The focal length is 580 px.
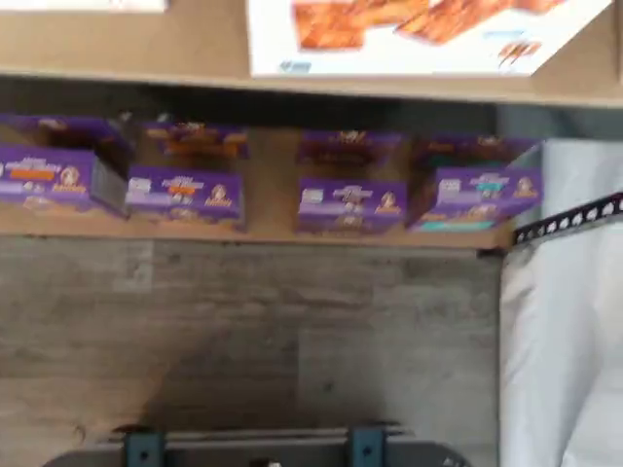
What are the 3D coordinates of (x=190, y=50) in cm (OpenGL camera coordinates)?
(-6.4, 9.6, -29.3)

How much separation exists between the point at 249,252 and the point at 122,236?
207 mm

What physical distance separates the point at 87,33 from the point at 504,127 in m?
0.231

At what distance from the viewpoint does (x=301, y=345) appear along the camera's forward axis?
99.2 centimetres

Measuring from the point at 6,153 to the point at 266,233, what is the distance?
0.378 m

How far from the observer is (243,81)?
29.4 centimetres

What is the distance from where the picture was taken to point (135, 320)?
979 mm

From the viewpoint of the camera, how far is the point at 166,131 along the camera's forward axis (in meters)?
0.820

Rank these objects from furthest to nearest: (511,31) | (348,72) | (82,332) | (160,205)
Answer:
(82,332) → (160,205) → (348,72) → (511,31)

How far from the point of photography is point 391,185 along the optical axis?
2.467 ft

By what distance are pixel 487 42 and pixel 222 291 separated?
31.09 inches

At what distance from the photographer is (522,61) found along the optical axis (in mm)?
284

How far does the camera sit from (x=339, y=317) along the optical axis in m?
1.002

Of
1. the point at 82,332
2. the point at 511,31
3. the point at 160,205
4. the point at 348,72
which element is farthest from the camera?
the point at 82,332

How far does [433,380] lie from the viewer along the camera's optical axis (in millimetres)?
999

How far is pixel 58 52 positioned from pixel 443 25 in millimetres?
182

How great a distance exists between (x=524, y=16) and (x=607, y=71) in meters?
0.093

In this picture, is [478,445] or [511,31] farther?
[478,445]

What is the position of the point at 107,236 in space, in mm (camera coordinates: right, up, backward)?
(-341, 12, -948)

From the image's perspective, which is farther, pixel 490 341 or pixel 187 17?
pixel 490 341

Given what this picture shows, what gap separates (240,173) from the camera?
3.096 feet

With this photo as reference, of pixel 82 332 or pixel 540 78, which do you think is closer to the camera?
pixel 540 78

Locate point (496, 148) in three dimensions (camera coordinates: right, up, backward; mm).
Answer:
(256, 139, -852)
